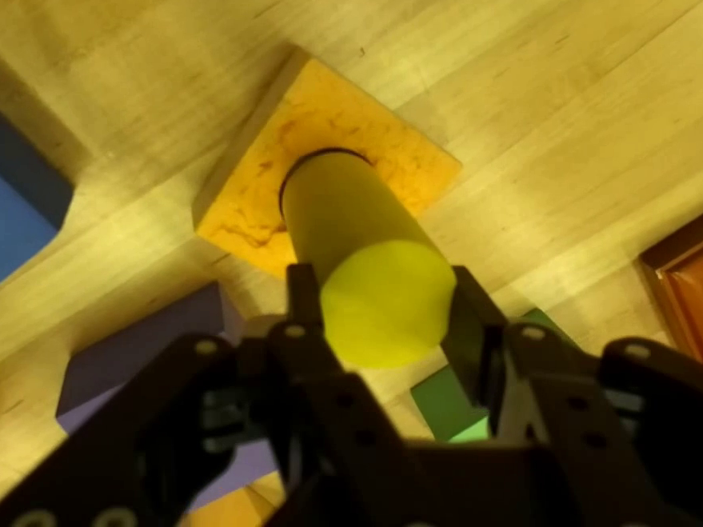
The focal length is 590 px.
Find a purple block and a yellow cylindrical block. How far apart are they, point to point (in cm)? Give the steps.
Purple block: pixel (115, 357), depth ~ 23.6 cm
Yellow cylindrical block: pixel (385, 276), depth ~ 14.8 cm
Gap in the image plane ~ 10.0 cm
Depth gap = 23.6 - 14.8 = 8.8 cm
Distance = sqrt(gap in the image plane**2 + depth gap**2) = sqrt(10.0**2 + 8.8**2) = 13.3 cm
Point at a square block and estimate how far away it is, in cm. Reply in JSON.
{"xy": [317, 113], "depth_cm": 20.0}
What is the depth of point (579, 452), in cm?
8.3
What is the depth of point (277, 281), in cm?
25.3
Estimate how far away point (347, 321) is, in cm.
15.0
